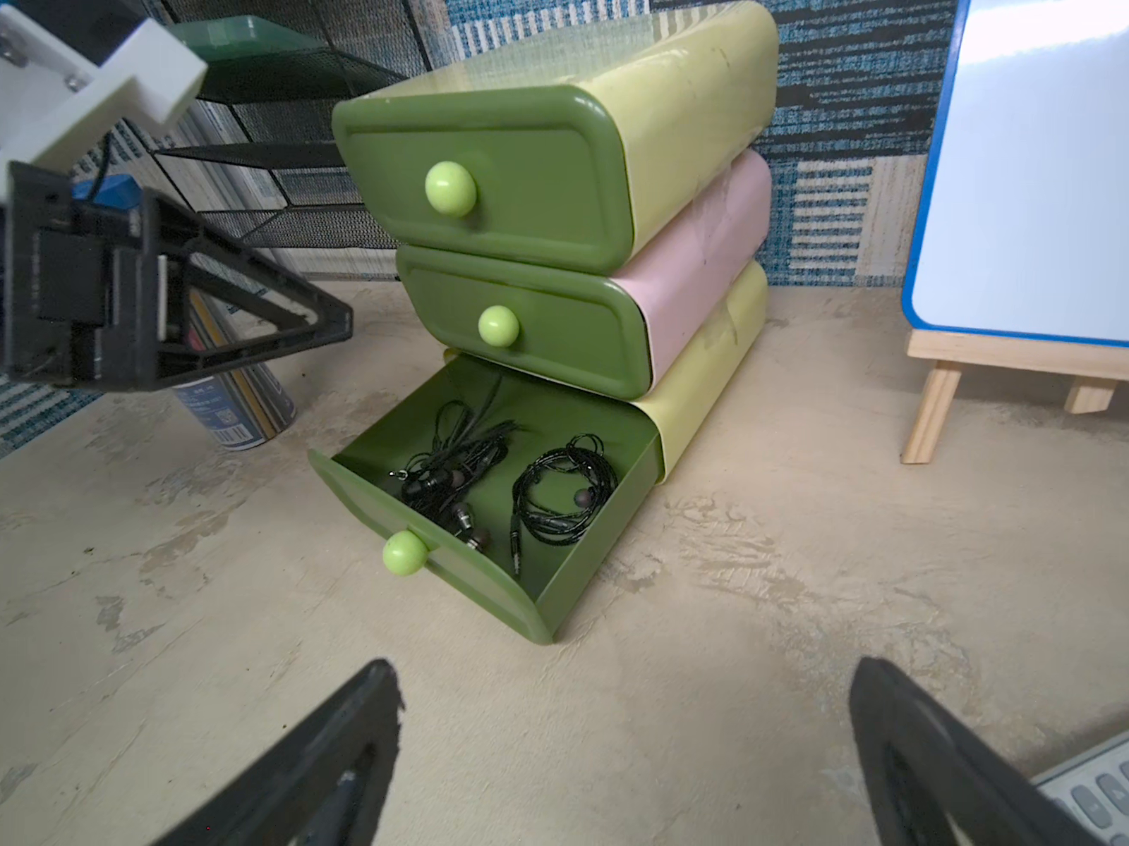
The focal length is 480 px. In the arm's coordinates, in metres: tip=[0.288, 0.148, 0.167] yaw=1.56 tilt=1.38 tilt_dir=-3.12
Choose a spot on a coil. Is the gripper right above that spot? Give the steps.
Coil: pixel (562, 492)
Spot straight below the gripper: below the picture
Gap right in the picture ≈ -0.069 m
Gap up in the picture ≈ 0.198 m
Picture right, in the arm's axes = (cos(yaw), sin(yaw)) = (cos(1.56), sin(1.56)) = (0.011, 1.000)
Picture up, in the arm's axes = (-sin(yaw), cos(yaw)) = (-1.000, 0.011)
Move = gap right × picture right + gap up × picture up = -0.069 × (0.011, 1.000) + 0.198 × (-1.000, 0.011) = (-0.199, -0.067) m
New position = tip + move = (0.288, 0.148) + (-0.199, -0.067) = (0.089, 0.081) m
Distance to move = √((-0.199)² + (-0.067)²) = 0.210 m
Lined up (within 0.02 m)? 0.210 ≥ 0.02, so no
